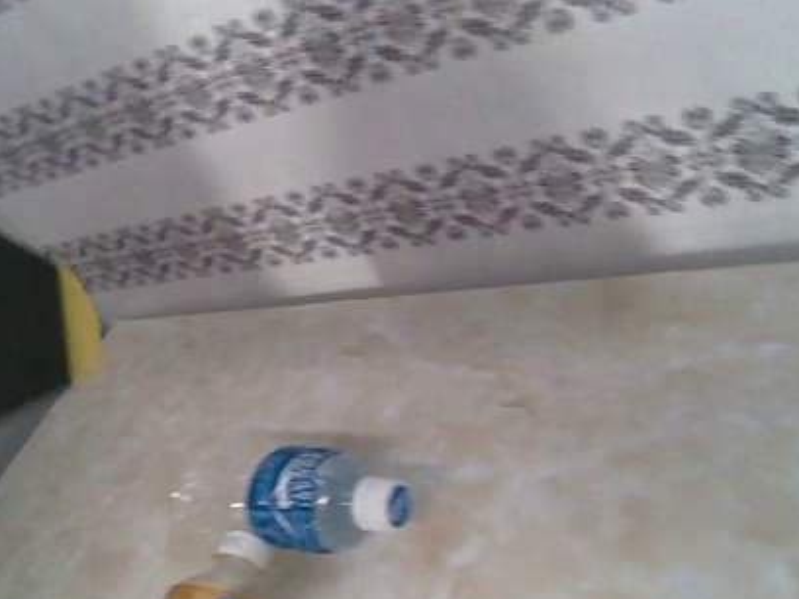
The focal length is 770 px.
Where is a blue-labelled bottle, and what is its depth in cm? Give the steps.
Location: (314, 500)
Opposite edges: (245, 500), (412, 500)
Size in the image = 412 − 245 = 167 px
True size ≈ 9.9 cm
Distance = focal length × true size ÷ size in the image = 770 × 9.9 ÷ 167 = 45.6 cm
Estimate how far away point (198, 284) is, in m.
0.743
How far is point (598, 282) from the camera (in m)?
0.530
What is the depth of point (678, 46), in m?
0.413
